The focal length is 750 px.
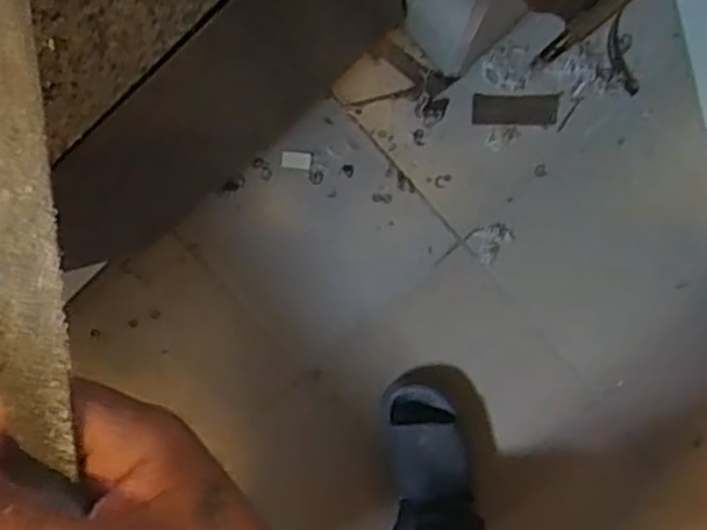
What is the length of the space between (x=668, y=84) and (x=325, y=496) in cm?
78.6

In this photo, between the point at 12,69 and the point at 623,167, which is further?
the point at 623,167

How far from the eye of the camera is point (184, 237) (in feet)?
3.543

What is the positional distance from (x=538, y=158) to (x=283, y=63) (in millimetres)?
382

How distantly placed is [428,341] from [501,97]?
0.364 meters

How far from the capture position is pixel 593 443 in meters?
1.104

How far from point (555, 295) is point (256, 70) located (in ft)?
1.733

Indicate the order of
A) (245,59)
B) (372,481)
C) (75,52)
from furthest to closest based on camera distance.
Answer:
1. (372,481)
2. (245,59)
3. (75,52)

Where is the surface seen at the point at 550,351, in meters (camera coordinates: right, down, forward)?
(0.287, 0.126, 1.092)

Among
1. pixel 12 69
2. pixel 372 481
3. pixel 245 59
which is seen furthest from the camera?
pixel 372 481

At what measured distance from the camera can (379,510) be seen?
1122 mm

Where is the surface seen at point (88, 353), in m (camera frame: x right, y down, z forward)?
(-0.400, 0.134, 1.134)

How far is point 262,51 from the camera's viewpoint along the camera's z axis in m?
1.025

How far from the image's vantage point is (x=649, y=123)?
1.044m

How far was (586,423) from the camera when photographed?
1.102m

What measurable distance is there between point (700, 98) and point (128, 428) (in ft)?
3.306

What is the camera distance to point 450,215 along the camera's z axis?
107.0 centimetres

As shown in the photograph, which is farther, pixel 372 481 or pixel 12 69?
pixel 372 481

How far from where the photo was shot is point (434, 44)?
3.412ft

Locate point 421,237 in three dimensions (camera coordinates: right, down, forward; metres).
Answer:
(0.098, -0.039, 1.080)

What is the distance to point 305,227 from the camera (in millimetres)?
1089

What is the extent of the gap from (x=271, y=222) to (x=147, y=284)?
0.678ft
